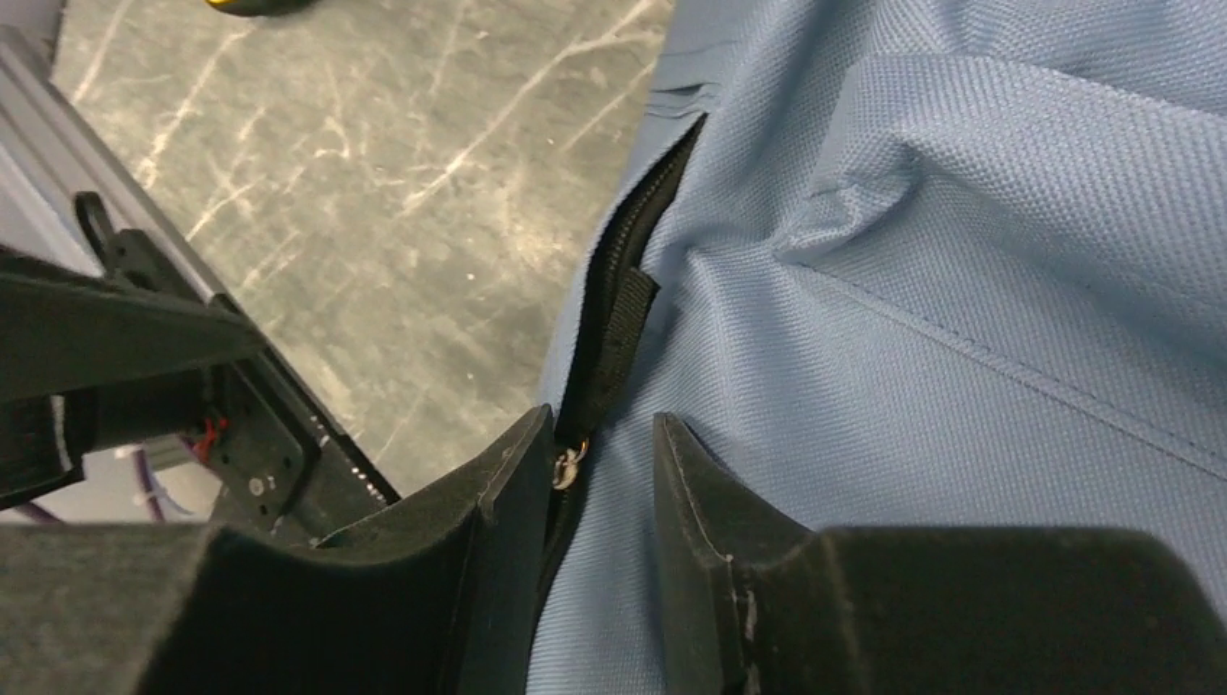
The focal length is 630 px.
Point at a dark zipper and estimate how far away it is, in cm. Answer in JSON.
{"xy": [620, 288], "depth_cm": 14.6}
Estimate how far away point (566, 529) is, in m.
0.16
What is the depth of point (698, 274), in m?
0.15
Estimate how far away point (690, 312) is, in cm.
15.0
